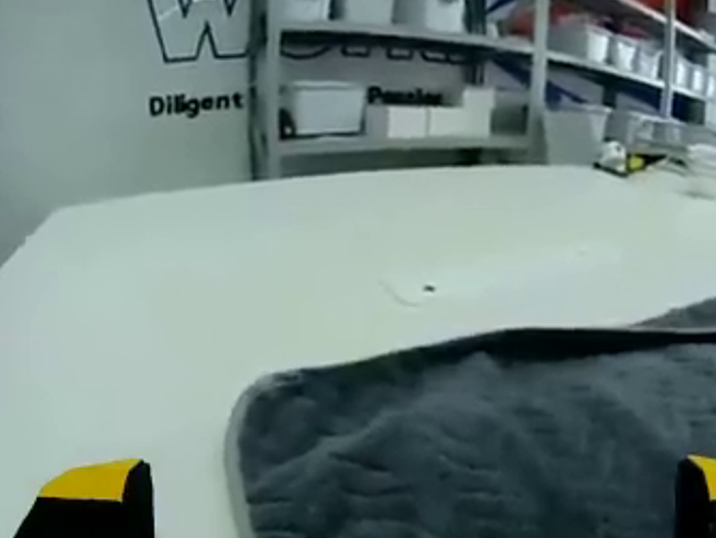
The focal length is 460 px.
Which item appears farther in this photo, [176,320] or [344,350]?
[176,320]

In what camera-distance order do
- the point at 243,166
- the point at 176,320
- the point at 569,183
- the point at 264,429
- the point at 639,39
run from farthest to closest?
the point at 639,39
the point at 243,166
the point at 569,183
the point at 176,320
the point at 264,429

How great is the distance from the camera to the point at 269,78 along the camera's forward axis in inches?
71.58

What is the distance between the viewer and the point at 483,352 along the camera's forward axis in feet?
0.91

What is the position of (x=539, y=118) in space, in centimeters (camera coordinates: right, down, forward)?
(100.6, -85.5, 232.6)

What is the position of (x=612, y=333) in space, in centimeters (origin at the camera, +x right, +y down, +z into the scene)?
(17.8, 4.6, 28.4)

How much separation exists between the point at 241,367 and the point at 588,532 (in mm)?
230

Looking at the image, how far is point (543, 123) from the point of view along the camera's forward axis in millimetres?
2304

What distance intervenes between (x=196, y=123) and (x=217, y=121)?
12.3cm

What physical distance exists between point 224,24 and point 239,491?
2559 mm

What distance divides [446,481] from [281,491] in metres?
0.07

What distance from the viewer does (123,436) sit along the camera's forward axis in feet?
0.73

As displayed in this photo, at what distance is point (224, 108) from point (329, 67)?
659 mm

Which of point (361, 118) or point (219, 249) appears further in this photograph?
point (361, 118)

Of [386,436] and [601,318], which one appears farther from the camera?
[601,318]

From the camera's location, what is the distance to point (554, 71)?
312.2cm

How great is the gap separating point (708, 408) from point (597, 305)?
0.548 feet

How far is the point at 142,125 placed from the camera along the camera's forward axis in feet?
7.20

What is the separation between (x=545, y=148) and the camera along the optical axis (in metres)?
2.34

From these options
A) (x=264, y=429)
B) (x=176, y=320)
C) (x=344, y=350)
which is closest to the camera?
(x=264, y=429)

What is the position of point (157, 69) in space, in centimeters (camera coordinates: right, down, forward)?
(-111.2, -106.2, 212.9)

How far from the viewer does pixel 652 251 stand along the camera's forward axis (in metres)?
0.50

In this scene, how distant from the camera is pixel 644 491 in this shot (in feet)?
0.54
